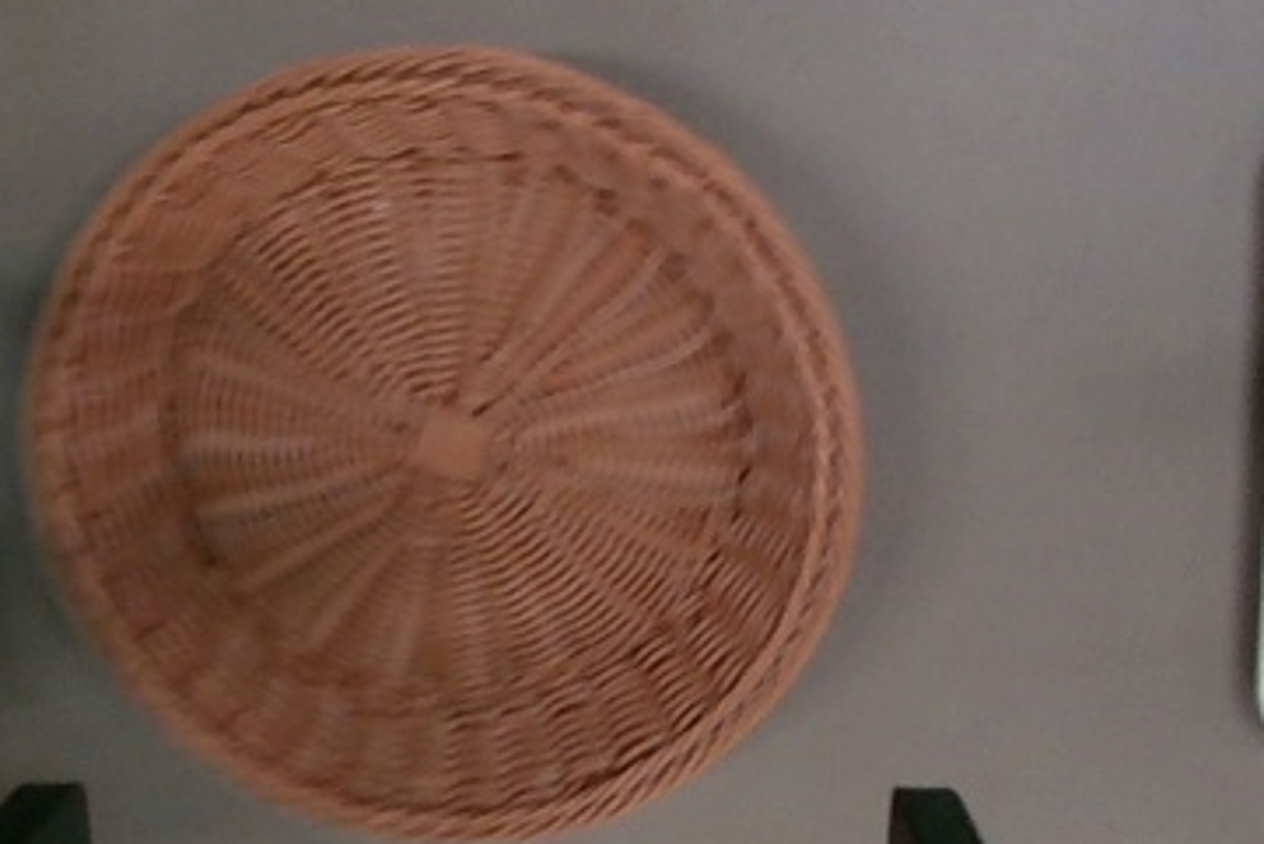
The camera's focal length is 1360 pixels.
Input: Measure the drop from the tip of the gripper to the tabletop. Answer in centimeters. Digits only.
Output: 35.6
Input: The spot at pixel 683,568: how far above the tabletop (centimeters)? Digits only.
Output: 1.5
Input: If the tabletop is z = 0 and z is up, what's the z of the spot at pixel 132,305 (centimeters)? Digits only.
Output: 3.4
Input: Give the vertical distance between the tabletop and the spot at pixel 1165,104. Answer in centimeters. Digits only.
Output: 0.0
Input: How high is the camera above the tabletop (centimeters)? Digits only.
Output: 50.0
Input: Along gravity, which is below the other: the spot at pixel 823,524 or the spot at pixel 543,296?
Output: spot at pixel 543,296
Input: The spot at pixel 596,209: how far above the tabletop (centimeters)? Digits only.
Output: 1.5
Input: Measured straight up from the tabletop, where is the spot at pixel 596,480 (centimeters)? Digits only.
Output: 1.6
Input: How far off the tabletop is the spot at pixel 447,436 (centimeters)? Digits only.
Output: 1.6
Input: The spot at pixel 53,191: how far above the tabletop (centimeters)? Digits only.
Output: 0.0
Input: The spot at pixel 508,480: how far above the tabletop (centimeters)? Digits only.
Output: 1.6
